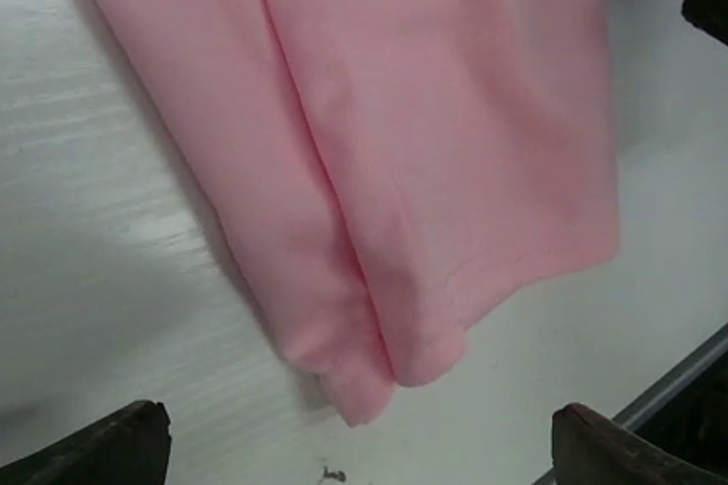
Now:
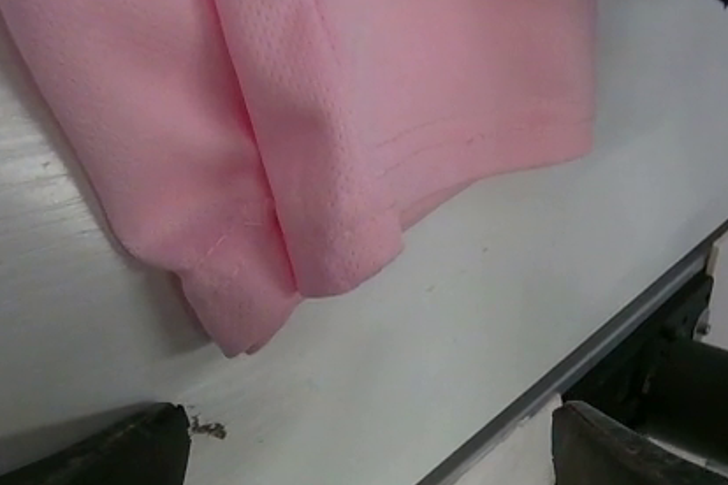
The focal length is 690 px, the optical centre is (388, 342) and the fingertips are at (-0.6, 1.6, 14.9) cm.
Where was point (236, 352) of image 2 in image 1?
[355, 423]
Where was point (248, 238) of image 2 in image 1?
[363, 348]
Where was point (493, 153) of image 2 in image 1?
[536, 265]
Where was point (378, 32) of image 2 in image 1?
[445, 199]
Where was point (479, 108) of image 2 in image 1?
[523, 234]
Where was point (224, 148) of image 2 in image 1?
[347, 292]
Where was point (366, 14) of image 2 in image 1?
[436, 191]
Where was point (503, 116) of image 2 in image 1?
[543, 237]
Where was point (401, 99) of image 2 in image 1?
[463, 239]
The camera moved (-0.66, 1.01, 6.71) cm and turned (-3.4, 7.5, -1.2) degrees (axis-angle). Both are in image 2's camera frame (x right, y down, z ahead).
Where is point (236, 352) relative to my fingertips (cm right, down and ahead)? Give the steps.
In image 1: (355, 423)
Lens distortion: small
Without the rotation = (355, 423) rotated by (3.4, -7.5, 1.2) degrees = (262, 381)
Disparity in y = 381 - 352 = 29 px
Pixels from centre = 381 - 342 = 39 px
Depth = (focal length * move down - pixels from centre * move ahead) / disparity = (690 * 1.01 - 39 * 6.71) / 29 = (696.9 - 261.69) / 29 = 435.21 / 29 = 15.0 cm
Right of the camera = (x - centre x) * depth / focal length = (236 - 388) * 15.0 / 690 = -3.3 cm
Down from the camera = (y - centre y) * depth / focal length = (352 - 342) * 15.0 / 690 = 0.2 cm
From the fingertips = (right, down, depth) - fingertips = (-3.3, 0.2, 15.0) - (-0.6, 1.6, 14.9) = (-2.7, -1.4, 0.1) cm
Would the fingertips close on that exact spot? maybe
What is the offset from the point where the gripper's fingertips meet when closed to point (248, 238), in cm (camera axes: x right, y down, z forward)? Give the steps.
In image 1: (363, 348)
Lens distortion: small
Without the rotation = (363, 348) rotated by (3.4, -7.5, 1.2) degrees = (272, 305)
Disparity in y = 305 - 238 = 67 px
Pixels from centre = 305 - 342 = -37 px
Depth = (focal length * move down - pixels from centre * move ahead) / disparity = (690 * 1.01 - (-37) * 6.71) / 67 = (696.9 - (-248.27)) / 67 = 945.17 / 67 = 14.1 cm
Right of the camera = (x - centre x) * depth / focal length = (248 - 388) * 14.1 / 690 = -2.9 cm
Down from the camera = (y - centre y) * depth / focal length = (238 - 342) * 14.1 / 690 = -2.1 cm
From the fingertips = (right, down, depth) - fingertips = (-2.9, -2.1, 14.1) - (-0.6, 1.6, 14.9) = (-2.3, -3.7, -0.8) cm
Would the fingertips close on that exact spot? no
